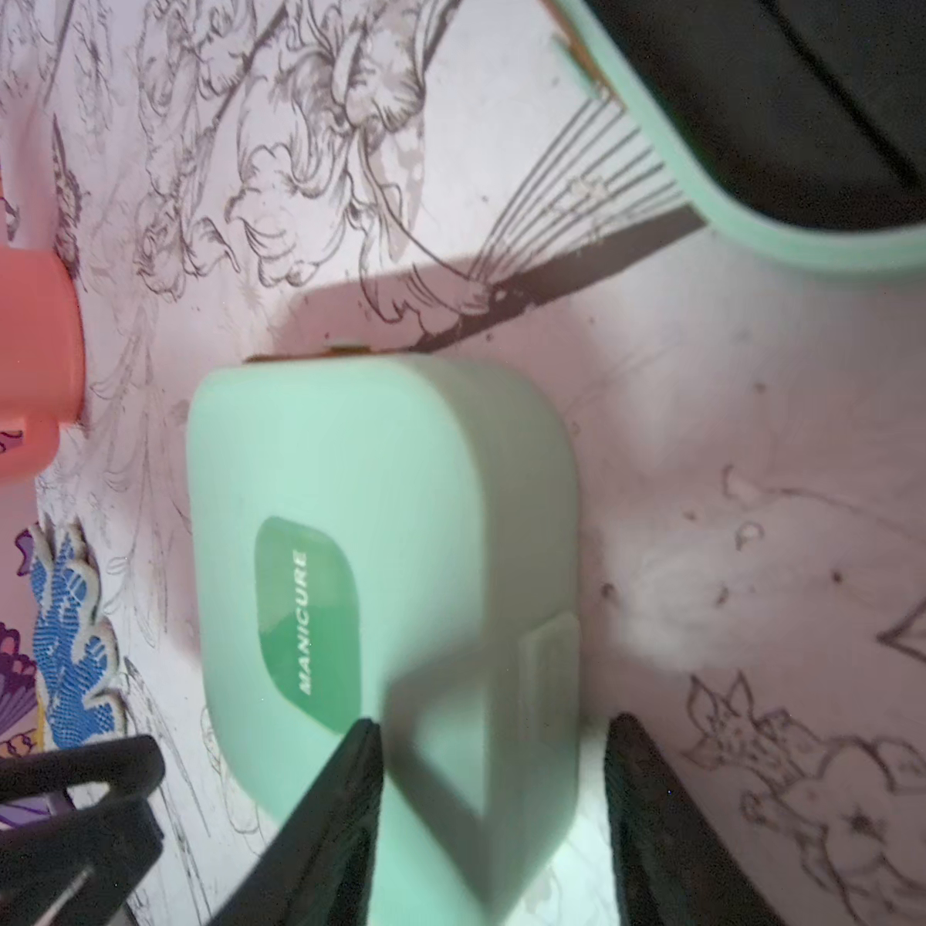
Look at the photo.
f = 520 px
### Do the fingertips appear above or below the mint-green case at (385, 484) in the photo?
Below.

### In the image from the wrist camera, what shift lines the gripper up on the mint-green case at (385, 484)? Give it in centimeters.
Left: 2.0 centimeters and up: 4.3 centimeters.

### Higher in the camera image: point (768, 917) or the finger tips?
The finger tips.

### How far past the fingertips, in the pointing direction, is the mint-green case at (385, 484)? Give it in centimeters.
Around 1.5 centimeters.

